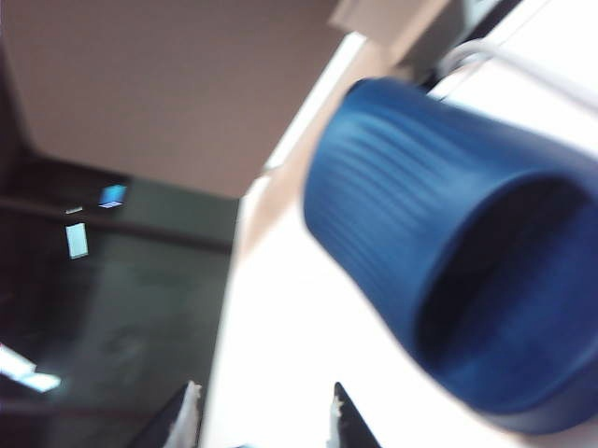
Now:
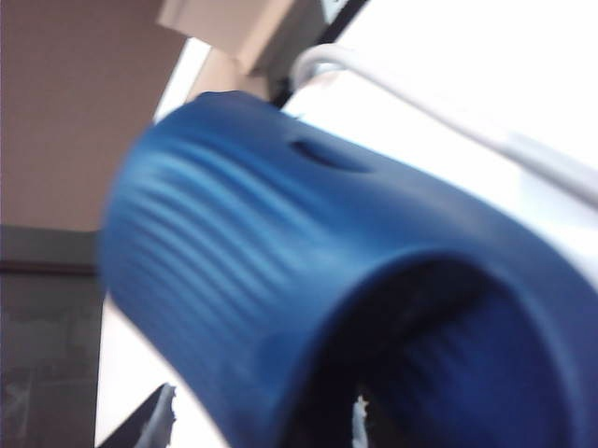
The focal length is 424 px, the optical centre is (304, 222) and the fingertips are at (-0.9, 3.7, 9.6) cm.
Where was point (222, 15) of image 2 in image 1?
[384, 14]
